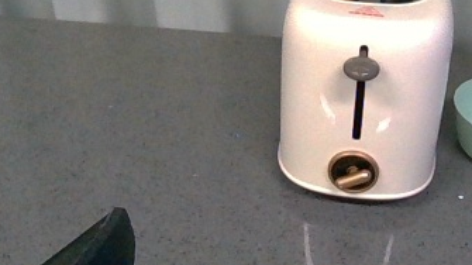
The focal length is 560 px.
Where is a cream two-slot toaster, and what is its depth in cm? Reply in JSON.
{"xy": [367, 59], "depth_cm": 36.7}
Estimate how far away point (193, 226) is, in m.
0.437
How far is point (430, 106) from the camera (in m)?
0.408
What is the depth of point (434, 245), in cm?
42.5
